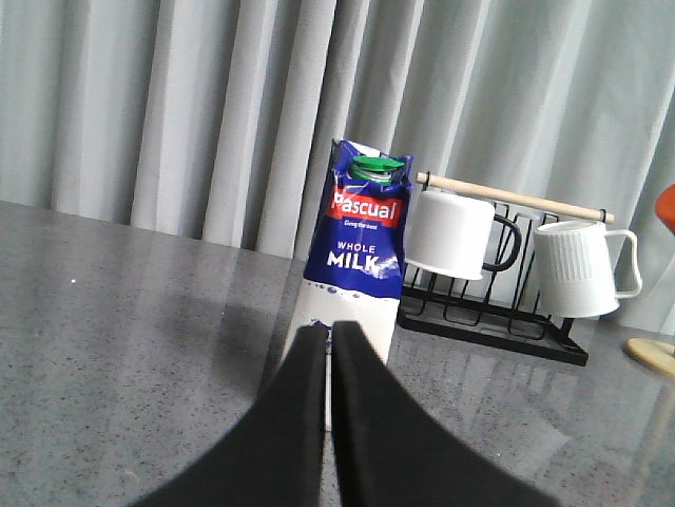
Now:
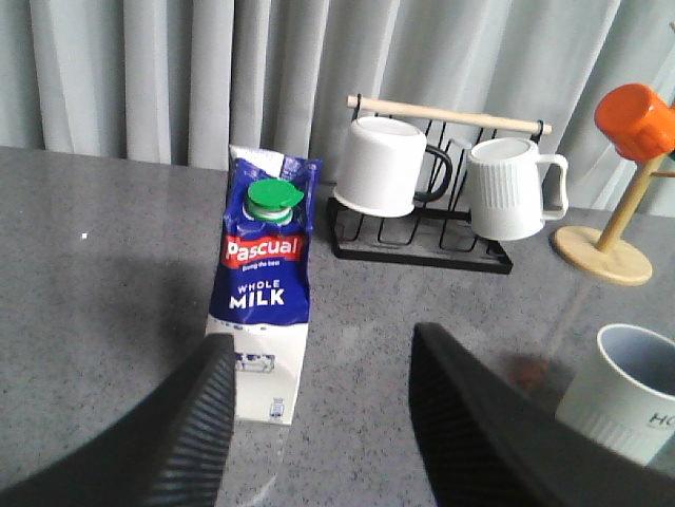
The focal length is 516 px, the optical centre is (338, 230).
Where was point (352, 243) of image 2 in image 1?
[418, 316]
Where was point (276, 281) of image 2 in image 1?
[372, 247]
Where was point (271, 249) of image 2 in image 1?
[371, 212]
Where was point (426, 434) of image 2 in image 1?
on the gripper
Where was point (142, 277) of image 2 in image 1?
[213, 312]
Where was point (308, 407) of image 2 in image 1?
hidden
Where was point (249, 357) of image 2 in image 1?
hidden
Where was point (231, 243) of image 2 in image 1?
[337, 194]
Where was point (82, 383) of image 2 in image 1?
[153, 375]
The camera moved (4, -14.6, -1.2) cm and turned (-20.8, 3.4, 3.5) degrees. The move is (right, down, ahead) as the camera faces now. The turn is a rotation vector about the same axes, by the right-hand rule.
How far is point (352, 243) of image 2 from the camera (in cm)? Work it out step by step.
Same point in image 1: (418, 316)
Lens distortion: small
Corrected for the turn = (418, 316) rotated by (20.8, -3.4, -3.5) degrees = (386, 123)
Shift in y = 123 - 243 = -120 px
Pixels from centre = 123 - 230 = -107 px
Depth = (focal length * move down - pixels from centre * move ahead) / shift = (516 * (-14.6) - (-107) * (-1.2)) / (-120) = (-7533.6 - 128.4) / (-120) = -7662 / (-120) = 63.9 cm
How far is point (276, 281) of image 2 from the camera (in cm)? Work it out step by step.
Same point in image 1: (372, 247)
Lens distortion: small
Corrected for the turn = (372, 247) rotated by (20.8, -3.4, -3.5) degrees = (337, 52)
Shift in y = 52 - 281 = -229 px
Pixels from centre = 52 - 230 = -178 px
Depth = (focal length * move down - pixels from centre * move ahead) / shift = (516 * (-14.6) - (-178) * (-1.2)) / (-229) = (-7533.6 - 213.6) / (-229) = -7747.2 / (-229) = 33.8 cm
